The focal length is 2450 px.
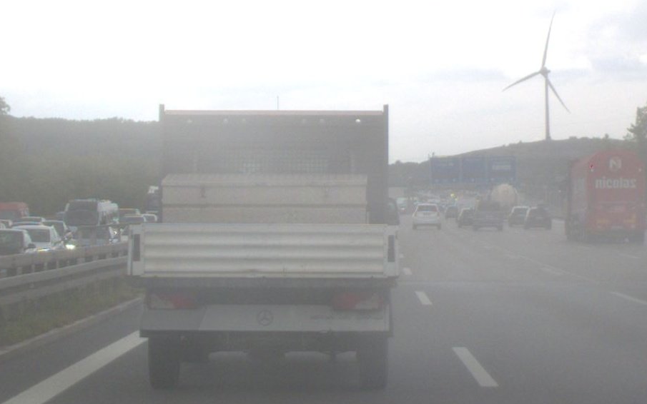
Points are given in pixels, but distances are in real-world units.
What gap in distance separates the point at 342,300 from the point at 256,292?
69 centimetres

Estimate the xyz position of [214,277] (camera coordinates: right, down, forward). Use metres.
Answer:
(-0.77, 0.53, 17.26)

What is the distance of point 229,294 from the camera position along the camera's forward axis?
17.4 metres

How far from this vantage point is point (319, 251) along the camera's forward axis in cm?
1727

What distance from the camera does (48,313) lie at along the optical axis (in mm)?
27942

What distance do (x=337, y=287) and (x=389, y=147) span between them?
3.05 metres

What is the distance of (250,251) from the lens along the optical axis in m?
17.3

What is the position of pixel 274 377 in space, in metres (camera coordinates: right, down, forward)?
(-0.38, 1.32, 18.57)

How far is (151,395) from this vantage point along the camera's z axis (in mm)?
17997

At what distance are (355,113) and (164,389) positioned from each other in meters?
3.50

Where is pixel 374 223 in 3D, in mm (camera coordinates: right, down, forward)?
(401, 169, 19194)

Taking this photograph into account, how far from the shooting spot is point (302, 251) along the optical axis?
56.7 feet

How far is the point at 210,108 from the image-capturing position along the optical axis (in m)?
20.0

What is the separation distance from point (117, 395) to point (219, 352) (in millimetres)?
1441

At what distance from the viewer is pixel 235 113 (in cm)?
2011

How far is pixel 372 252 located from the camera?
1729 cm
